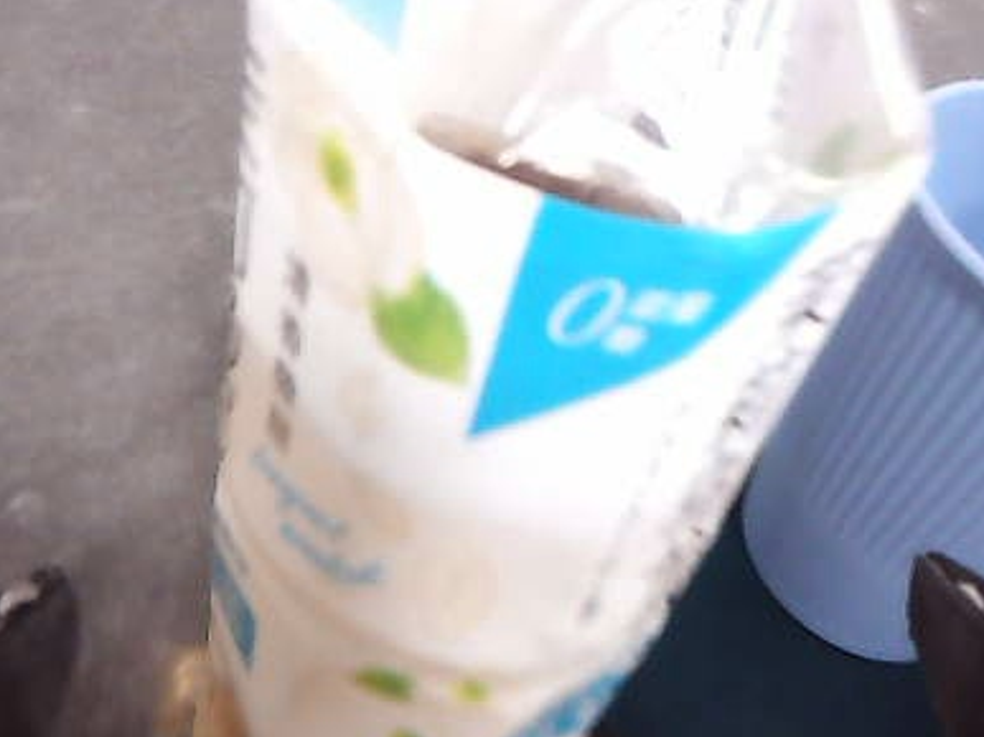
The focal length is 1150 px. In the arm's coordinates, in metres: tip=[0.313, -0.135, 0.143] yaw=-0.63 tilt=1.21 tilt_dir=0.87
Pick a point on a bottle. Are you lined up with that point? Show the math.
Bottle: at (504, 344)
Going straight down, the gripper lands at: (506, 593)
Gap right in the image ~ -0.007 m
Gap up in the image ~ -0.001 m
Image right, in the arm's axes = (cos(yaw), sin(yaw)) = (cos(-0.63), sin(-0.63)) = (0.808, -0.589)
Image up, in the arm's axes = (-sin(yaw), cos(yaw)) = (0.589, 0.808)
Move = gap right * image right + gap up * image up = -0.007 * (0.808, -0.589) + (-0.001) * (0.589, 0.808) = (-0.006, 0.003) m
New position = tip + move = (0.313, -0.135) + (-0.006, 0.003) = (0.307, -0.132) m
Distance to move = sqrt((-0.006)**2 + 0.003**2) = 0.007 m
Lined up (within 0.02 m)? 0.007 < 0.02, so yes
